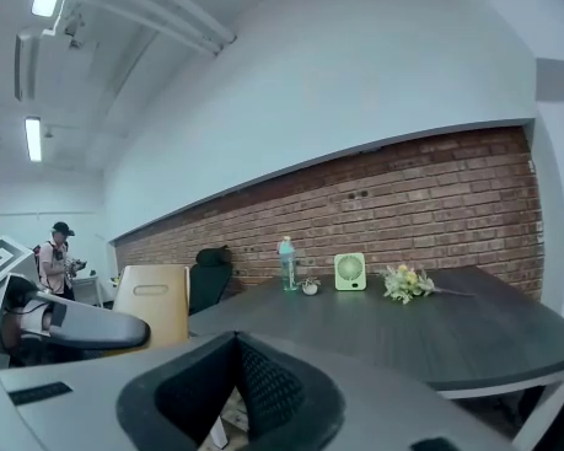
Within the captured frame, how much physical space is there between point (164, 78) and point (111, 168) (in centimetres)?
235.5

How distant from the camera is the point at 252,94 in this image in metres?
1.196

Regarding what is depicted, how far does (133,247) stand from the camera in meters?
2.466

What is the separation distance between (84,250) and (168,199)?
3044 millimetres

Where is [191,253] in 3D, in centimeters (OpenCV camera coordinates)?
(-91.0, 27.8, 170.2)

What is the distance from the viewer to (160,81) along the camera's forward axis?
1.708m

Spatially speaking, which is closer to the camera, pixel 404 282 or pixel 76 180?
pixel 404 282

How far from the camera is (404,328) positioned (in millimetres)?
417

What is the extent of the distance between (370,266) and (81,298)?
452.1 cm

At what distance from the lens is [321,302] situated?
693mm

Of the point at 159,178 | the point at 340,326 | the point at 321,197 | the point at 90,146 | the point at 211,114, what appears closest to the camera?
the point at 340,326

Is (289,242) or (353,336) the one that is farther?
(289,242)

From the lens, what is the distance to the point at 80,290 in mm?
2109

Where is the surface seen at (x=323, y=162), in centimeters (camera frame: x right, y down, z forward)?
(25.9, -37.9, 113.1)

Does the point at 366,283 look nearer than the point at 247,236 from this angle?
Yes

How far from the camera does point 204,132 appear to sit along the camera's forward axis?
4.647ft

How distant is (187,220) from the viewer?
1.721 meters

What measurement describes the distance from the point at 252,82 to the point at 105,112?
8.205 ft

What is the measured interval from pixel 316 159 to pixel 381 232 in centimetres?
53.3

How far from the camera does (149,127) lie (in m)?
1.914

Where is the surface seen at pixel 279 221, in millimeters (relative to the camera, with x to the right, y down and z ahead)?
(-15, -26, 1267)

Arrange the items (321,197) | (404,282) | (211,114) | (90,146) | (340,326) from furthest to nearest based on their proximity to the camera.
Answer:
(90,146)
(211,114)
(321,197)
(404,282)
(340,326)

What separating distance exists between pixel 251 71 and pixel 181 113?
872 millimetres
